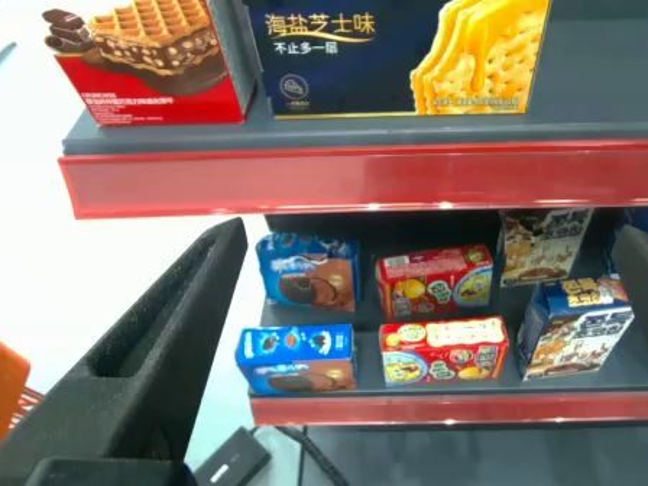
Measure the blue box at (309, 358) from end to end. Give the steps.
True span ≈ 13.4 cm
Opposite edges: (237, 362), (353, 357)
Span in the image = √((353 - 237)² + (362 - 357)²) = 116 px
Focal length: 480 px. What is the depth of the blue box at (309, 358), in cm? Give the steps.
Depth = focal length · true span / span in the image = 480 · 13.4 / 116 = 55.4 cm
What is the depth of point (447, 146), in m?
0.29
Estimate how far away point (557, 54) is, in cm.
34.5
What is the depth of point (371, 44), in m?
0.26
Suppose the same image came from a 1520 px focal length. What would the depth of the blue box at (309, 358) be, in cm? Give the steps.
Depth = focal length · true span / span in the image = 1520 · 13.4 / 116 = 175.6 cm
